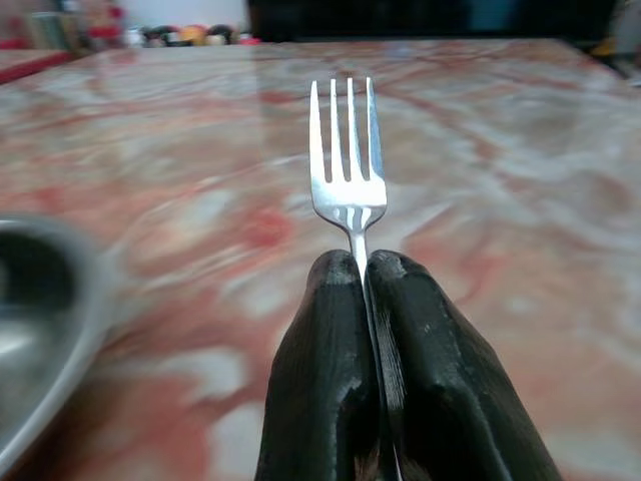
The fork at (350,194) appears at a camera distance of 12.9 centimeters.
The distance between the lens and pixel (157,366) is 17.5 centimeters.
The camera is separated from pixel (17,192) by 31.7 centimeters.
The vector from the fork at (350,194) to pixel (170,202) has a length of 20.0 centimeters.
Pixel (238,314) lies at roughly 19.8 centimeters from the camera.
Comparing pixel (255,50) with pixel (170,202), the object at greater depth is pixel (255,50).
